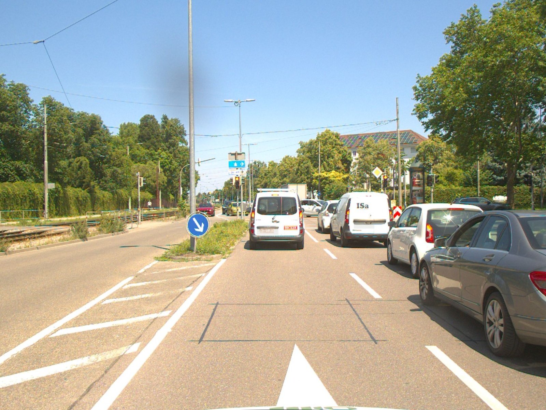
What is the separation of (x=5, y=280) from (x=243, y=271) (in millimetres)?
4952

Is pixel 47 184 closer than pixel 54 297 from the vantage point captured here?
No

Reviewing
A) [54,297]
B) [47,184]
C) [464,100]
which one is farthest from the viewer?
[47,184]

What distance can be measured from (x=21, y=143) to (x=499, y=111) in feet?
145

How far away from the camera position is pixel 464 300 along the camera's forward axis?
6.61 m

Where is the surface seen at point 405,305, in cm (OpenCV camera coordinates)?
(195, 140, 807)

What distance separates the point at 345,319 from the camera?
23.5 feet

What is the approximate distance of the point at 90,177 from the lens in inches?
2681

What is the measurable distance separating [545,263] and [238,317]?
151 inches

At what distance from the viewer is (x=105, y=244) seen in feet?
68.2

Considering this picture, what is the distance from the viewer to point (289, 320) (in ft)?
23.6

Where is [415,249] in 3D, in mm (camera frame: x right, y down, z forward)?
(2906, 861, 11166)

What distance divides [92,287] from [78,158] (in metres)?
63.6

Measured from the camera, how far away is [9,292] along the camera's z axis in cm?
981

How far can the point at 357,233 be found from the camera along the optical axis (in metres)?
18.1

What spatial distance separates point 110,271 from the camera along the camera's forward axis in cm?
1252

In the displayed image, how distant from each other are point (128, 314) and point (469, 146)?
61.3 m

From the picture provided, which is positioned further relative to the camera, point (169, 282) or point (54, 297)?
point (169, 282)

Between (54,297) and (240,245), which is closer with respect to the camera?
(54,297)

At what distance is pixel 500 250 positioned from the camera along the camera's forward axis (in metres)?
5.83

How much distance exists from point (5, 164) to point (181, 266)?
45729 millimetres

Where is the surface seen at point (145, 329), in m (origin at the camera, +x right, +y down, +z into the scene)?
(-1.54, 1.43, 6.68)

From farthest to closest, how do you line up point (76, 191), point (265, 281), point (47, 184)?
point (76, 191) > point (47, 184) > point (265, 281)
